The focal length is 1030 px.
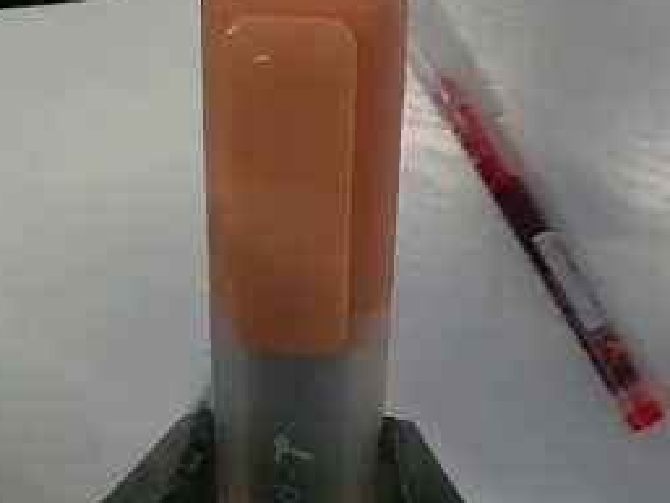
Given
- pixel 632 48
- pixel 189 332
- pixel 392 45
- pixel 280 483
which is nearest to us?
pixel 392 45

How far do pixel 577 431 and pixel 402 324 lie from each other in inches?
2.36

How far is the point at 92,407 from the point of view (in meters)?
0.360

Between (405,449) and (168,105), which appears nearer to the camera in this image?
(405,449)

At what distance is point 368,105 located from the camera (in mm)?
113

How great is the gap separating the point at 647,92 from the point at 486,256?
62 millimetres

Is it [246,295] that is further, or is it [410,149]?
[410,149]

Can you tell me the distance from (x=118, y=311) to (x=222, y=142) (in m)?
0.252

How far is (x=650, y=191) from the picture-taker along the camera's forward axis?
27.0 cm

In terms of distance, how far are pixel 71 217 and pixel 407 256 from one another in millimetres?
136

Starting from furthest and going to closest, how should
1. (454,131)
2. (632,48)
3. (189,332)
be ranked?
(189,332), (454,131), (632,48)

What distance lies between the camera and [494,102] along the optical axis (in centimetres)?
29.4

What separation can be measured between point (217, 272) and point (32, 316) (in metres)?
0.271

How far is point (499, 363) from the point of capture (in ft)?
0.940

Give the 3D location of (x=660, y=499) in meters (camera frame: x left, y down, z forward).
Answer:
(-0.084, 0.064, 0.261)

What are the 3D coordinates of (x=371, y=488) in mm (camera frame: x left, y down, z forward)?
(-5, 33, 141)

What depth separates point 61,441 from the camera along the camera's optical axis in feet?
1.200

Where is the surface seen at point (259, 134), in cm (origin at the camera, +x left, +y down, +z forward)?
(0.8, -1.3, 11.4)

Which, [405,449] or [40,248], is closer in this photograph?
[405,449]

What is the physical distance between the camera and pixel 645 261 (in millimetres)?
269

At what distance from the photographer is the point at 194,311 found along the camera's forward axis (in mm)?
340

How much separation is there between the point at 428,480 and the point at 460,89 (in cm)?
20.0

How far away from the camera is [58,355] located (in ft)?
1.212
